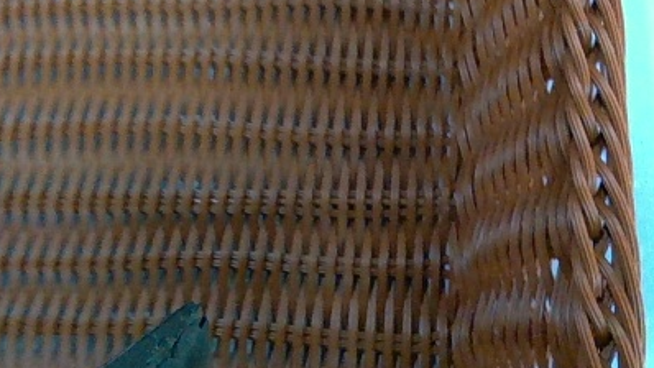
Prompt: The brown basket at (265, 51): left or right of the hand?
Response: left

Prompt: The brown basket — how far ahead of the fingertips along the approach axis? Report lengths in cm. Number only.
Response: 13.2

